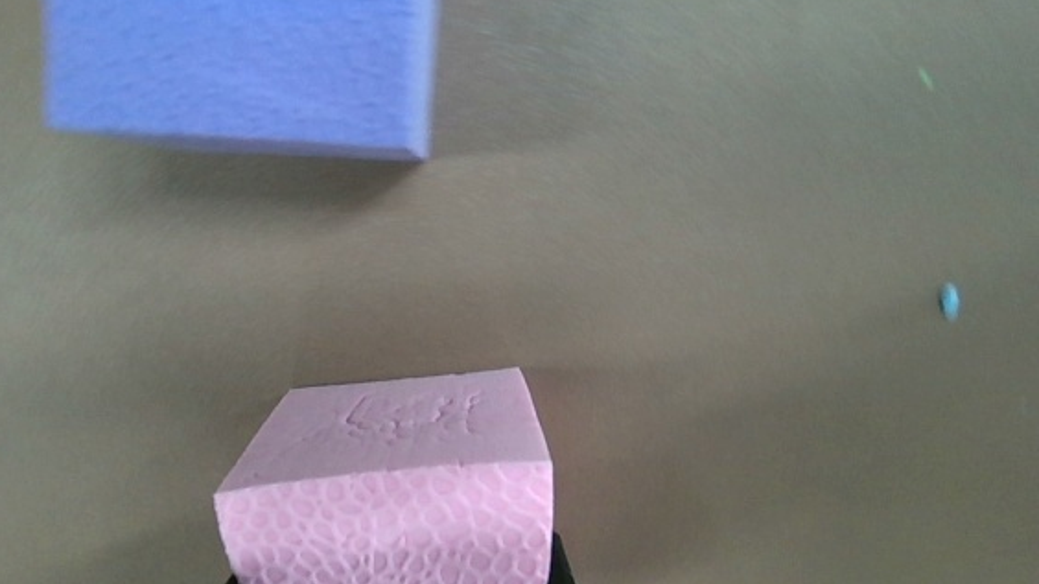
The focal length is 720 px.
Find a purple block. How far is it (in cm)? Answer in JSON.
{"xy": [238, 8], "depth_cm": 10.8}
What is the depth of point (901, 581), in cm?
18.9
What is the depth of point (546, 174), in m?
0.172
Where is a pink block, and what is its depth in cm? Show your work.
Position in the image: (385, 507)
Edge pixels: (241, 581), (549, 552)
Apparent span = sqrt((549 - 241)**2 + (581 - 552)**2) = 309 px
Real span ~ 5.5 cm
Distance = focal length * real span / apparent span = 720 * 5.5 / 309 = 12.8 cm
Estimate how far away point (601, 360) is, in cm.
18.0
